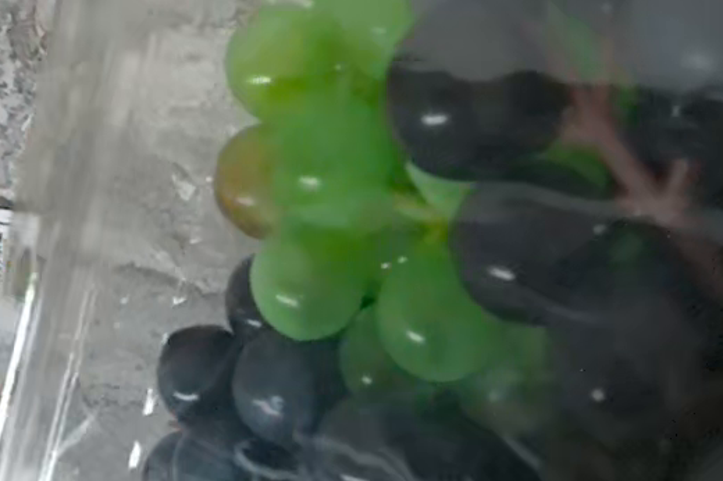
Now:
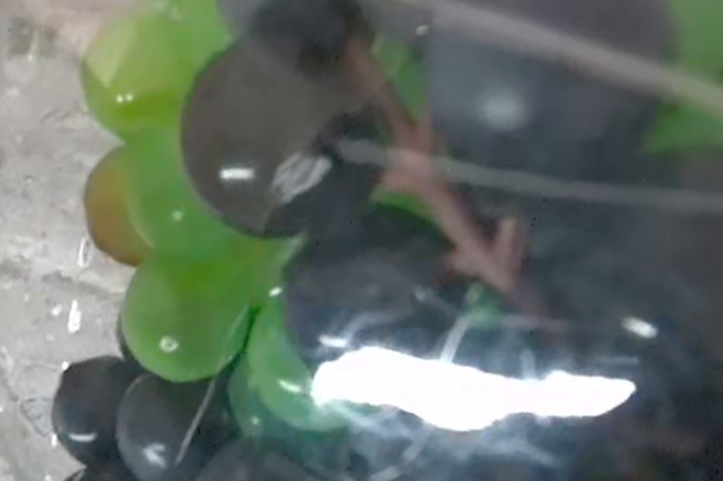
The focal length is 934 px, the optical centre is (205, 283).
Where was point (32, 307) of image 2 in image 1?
[102, 296]
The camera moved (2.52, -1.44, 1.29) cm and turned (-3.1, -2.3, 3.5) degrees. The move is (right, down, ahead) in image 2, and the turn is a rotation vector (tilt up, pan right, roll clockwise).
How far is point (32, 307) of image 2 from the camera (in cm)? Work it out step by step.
In image 1: (102, 296)
Lens distortion: small
Without the rotation = (102, 296) rotated by (3.1, 2.3, -3.5) degrees = (139, 251)
Disparity in x = 139 - 32 = 107 px
Pixels from centre = 139 - 205 = -66 px
Depth = (focal length × move right - pixels from centre × move ahead) / disparity = (934 × 2.52 - (-66) × 1.29) / 107 = (2353.68 - (-85.14)) / 107 = 2438.82 / 107 = 22.8 cm
